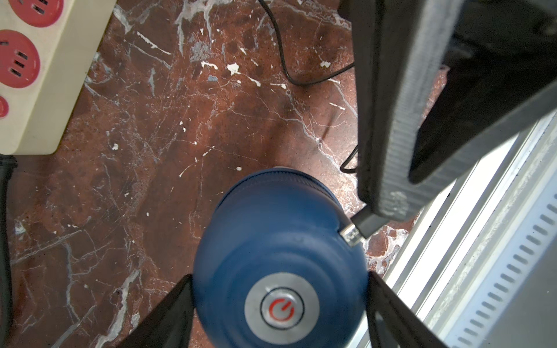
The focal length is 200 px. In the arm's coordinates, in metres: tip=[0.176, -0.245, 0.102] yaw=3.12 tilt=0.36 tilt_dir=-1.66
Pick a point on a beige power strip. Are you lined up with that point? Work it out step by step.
Beige power strip: pixel (74, 35)
Going straight down, the gripper lands at: (277, 283)
Offset right in the picture ~ -0.153 m
Offset up in the picture ~ 0.142 m
Picture right, in the arm's axes = (cos(yaw), sin(yaw)) = (cos(3.12), sin(3.12)) = (-1.000, 0.022)
Picture up, in the arm's axes = (-sin(yaw), cos(yaw)) = (-0.022, -1.000)
Move = offset right * picture right + offset up * picture up = -0.153 * (-1.000, 0.022) + 0.142 * (-0.022, -1.000) = (0.150, -0.145) m
New position = tip + move = (0.176, -0.245) + (0.150, -0.145) = (0.326, -0.390) m
Distance to move = sqrt(0.150**2 + (-0.145)**2) = 0.209 m
Lined up (within 0.02 m)? 0.209 >= 0.02, so no
